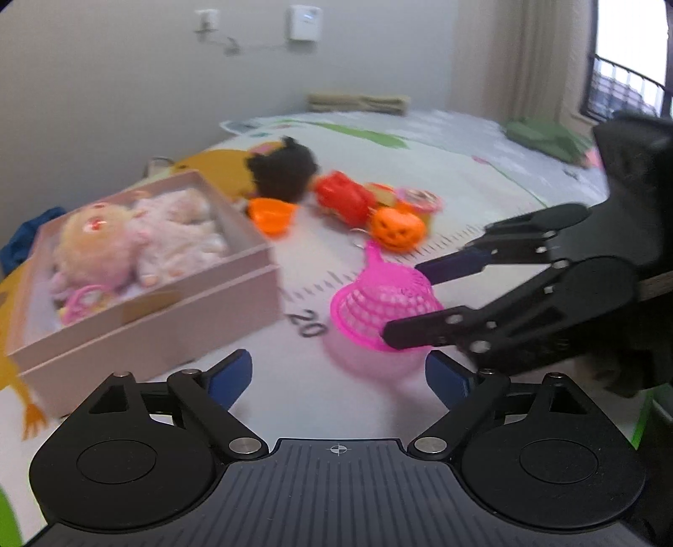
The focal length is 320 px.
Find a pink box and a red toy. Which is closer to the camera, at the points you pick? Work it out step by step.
Pink box: at (167, 327), depth ~ 16.9 cm
Red toy: at (340, 194), depth ~ 33.1 cm
Comparison: 16.9 < 33.1
Answer: pink box
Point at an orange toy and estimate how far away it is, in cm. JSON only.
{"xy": [272, 215], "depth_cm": 32.5}
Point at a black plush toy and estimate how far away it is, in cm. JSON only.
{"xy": [281, 175], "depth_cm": 35.5}
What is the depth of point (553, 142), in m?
0.937
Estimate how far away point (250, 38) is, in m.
0.895
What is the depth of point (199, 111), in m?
0.960
